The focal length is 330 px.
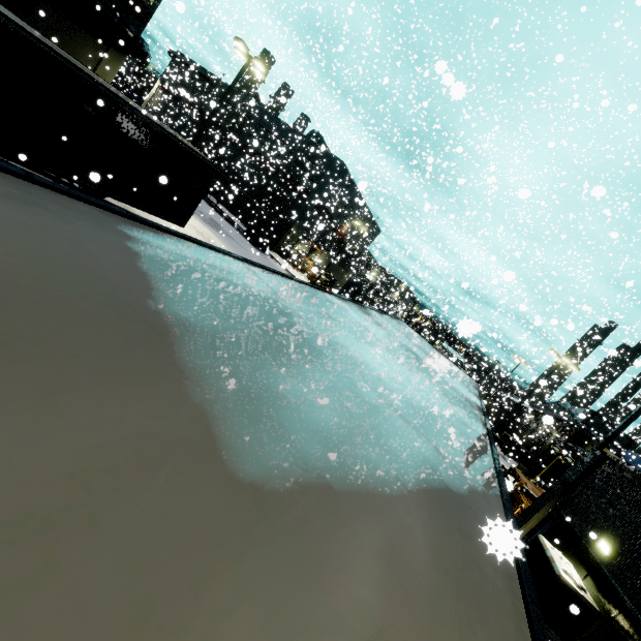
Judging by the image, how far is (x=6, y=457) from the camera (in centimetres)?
58

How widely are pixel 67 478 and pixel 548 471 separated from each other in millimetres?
50476

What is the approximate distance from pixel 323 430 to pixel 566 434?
51032mm

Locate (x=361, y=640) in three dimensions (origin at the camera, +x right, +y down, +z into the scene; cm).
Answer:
(9, 70, 73)

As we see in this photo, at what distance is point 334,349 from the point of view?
2487mm

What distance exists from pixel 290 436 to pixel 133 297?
79 centimetres

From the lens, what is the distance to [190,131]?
54277mm

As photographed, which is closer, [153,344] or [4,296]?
[4,296]

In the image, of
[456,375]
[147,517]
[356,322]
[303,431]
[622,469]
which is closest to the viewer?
[147,517]

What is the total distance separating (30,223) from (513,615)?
2.25 m

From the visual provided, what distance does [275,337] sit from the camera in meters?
1.90

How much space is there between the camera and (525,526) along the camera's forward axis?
12009 millimetres

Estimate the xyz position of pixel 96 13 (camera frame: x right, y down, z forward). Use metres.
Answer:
(-11.72, -16.04, 17.33)

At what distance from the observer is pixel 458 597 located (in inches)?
42.0

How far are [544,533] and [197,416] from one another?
1492 centimetres

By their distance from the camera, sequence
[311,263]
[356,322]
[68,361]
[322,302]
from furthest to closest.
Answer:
[311,263] → [356,322] → [322,302] → [68,361]

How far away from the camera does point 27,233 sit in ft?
3.80

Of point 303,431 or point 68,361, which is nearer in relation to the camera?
point 68,361

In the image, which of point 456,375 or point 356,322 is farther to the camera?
point 456,375

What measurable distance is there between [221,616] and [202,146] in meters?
62.0

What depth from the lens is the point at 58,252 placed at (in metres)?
1.18

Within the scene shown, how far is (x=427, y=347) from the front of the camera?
26.0ft

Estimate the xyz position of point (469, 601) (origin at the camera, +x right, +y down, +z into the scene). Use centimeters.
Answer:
(49, 92, 109)
